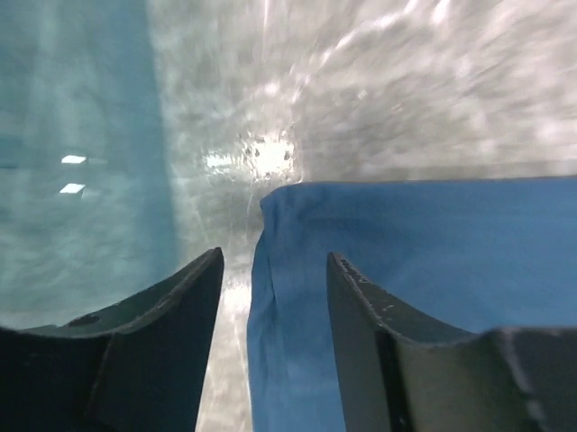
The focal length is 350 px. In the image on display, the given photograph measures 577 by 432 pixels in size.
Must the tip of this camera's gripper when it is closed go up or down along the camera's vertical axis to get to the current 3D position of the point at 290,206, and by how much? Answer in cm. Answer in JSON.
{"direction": "up", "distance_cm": 2.5}

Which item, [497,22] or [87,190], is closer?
[497,22]

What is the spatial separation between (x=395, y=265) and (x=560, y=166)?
10.7cm

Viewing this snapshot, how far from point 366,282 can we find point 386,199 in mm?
108

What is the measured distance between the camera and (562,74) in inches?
7.43

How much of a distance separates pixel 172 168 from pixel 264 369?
0.140m

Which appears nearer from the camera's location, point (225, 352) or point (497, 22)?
point (497, 22)

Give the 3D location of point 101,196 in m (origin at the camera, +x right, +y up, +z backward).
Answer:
(-0.116, 0.014, -0.219)

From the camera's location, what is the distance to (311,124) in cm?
20.3

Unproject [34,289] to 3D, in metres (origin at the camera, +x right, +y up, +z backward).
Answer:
(-0.169, -0.048, -0.234)

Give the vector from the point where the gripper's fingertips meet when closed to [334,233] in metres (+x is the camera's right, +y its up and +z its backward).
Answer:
(0.034, 0.009, -0.063)

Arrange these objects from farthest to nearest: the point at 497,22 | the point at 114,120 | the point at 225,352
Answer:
the point at 225,352 > the point at 114,120 > the point at 497,22

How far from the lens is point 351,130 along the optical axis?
0.202m

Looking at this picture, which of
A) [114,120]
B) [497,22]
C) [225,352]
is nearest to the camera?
[497,22]

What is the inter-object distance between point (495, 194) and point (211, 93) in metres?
0.174

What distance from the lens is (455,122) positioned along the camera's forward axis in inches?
7.75

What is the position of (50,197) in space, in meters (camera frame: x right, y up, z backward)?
(-0.151, 0.013, -0.222)

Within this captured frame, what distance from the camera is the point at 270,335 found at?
0.223 metres

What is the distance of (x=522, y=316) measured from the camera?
0.209 meters

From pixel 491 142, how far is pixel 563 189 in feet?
0.162

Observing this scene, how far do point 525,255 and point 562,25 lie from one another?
0.412ft

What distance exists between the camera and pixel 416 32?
0.191 metres

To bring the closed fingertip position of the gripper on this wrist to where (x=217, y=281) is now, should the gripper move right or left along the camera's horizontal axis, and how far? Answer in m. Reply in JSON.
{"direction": "left", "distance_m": 0.021}

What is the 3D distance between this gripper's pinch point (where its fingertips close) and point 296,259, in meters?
0.069

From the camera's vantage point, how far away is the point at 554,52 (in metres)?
0.187

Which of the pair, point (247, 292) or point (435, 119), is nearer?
point (435, 119)

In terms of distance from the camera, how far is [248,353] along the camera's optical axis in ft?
0.750
